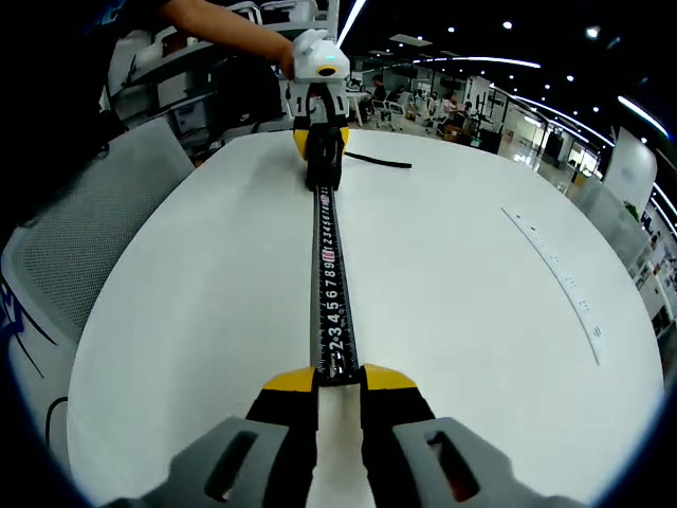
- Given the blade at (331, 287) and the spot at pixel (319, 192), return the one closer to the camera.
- The nearer one is the blade at (331, 287).
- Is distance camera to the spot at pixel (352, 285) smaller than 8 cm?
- No
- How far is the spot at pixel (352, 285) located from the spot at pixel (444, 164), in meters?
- Somewhere around 0.40 m.
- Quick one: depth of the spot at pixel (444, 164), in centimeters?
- Its depth is about 42 cm.
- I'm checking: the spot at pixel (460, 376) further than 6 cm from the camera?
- Yes
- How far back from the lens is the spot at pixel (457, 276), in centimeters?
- Roughly 19 cm from the viewpoint.
